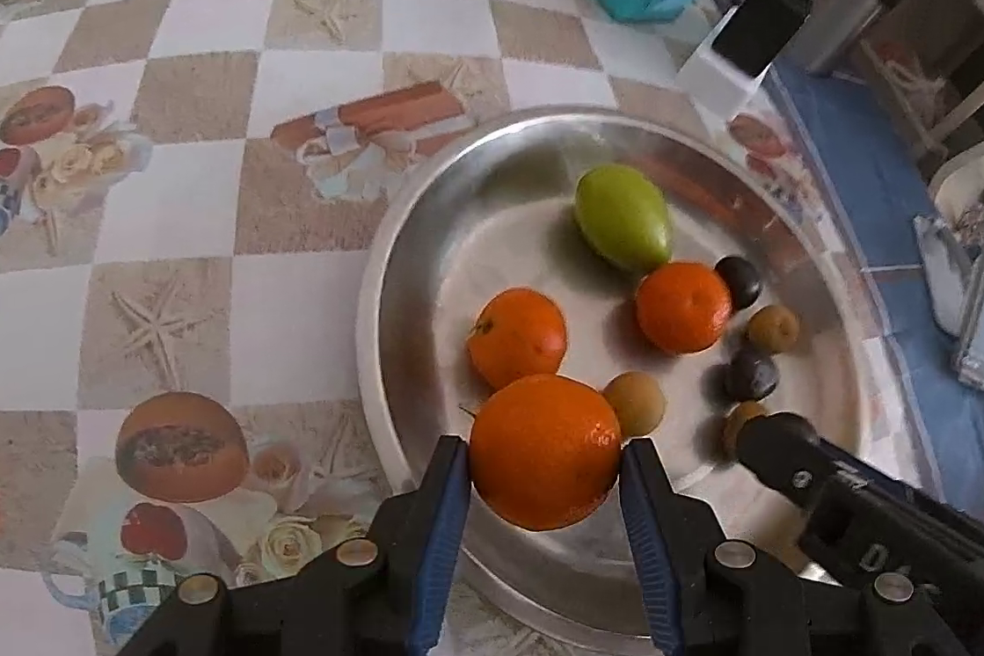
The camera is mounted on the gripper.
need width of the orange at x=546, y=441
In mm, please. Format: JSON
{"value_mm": 32}
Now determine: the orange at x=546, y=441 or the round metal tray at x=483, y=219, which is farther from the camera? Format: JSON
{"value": "round metal tray"}
